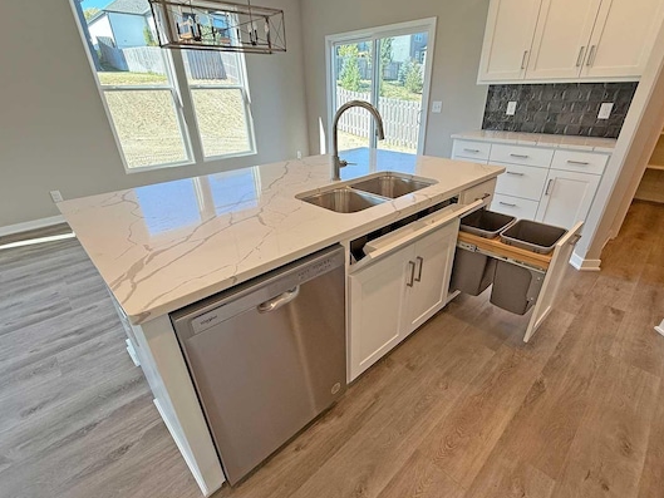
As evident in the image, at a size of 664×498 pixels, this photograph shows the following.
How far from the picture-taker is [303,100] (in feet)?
17.3

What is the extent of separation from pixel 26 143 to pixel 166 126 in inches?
52.9

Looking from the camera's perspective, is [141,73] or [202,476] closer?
[202,476]

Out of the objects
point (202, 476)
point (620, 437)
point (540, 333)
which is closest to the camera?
point (202, 476)

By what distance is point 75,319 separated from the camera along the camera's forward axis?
220 cm

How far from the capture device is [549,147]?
8.45 feet

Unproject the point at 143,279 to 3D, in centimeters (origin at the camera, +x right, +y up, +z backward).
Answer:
(-50, -8, -86)

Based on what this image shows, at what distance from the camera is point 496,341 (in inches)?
73.3

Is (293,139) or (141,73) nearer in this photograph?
(141,73)

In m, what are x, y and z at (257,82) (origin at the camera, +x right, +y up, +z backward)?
(-1.03, 2.33, -4.70)

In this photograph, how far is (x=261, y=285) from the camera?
0.94m

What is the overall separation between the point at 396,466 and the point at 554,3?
337cm

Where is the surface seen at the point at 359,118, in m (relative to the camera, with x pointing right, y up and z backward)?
(0.43, 1.94, -4.93)

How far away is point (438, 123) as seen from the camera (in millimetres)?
3823

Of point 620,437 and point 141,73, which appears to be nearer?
point 620,437

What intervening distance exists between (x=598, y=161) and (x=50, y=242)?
4930mm

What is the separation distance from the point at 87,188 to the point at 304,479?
13.1 ft

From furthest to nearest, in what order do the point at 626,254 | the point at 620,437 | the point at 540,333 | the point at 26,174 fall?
the point at 26,174
the point at 626,254
the point at 540,333
the point at 620,437

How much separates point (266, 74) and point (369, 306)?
4.44 meters

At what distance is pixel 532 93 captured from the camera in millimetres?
3055

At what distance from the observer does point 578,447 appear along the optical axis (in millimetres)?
1280

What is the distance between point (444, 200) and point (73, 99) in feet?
13.0

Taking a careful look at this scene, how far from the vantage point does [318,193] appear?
5.37 feet
